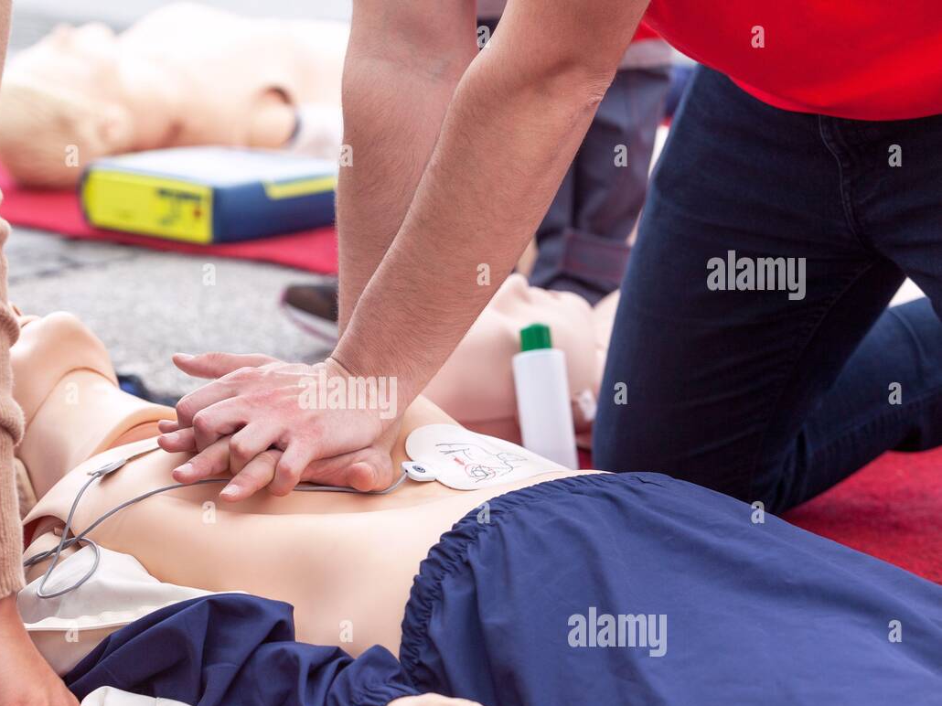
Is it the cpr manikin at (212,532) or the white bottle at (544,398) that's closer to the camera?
the cpr manikin
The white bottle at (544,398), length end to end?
about 13.0 cm
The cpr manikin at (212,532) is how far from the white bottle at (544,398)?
about 53.6 cm
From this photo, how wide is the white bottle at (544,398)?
about 4.9 cm
